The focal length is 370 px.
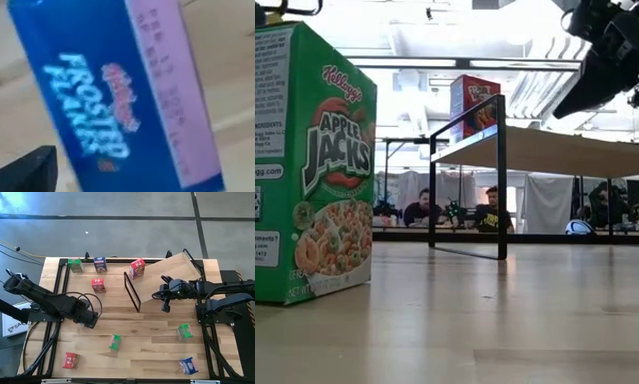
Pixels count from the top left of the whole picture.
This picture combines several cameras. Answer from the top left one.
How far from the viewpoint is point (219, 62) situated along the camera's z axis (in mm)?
220

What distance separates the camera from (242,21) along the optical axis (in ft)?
0.69

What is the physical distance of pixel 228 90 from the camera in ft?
0.74

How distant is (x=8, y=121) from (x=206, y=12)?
14.0 cm

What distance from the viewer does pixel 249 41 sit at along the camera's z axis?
0.705 feet

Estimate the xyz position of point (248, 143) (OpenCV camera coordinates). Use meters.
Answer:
(0.078, 0.030, 0.236)

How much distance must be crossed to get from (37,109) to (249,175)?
14.5 cm

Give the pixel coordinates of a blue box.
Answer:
[113,86]

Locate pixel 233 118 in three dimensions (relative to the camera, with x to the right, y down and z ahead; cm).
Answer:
(6.7, 1.4, 23.0)

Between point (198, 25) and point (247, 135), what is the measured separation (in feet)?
0.25

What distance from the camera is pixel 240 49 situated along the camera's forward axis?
0.22 m

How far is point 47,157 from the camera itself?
0.10m

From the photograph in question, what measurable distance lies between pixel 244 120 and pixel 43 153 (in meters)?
0.16

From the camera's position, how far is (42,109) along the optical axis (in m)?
0.23

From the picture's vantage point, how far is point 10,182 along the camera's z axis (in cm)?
7.8
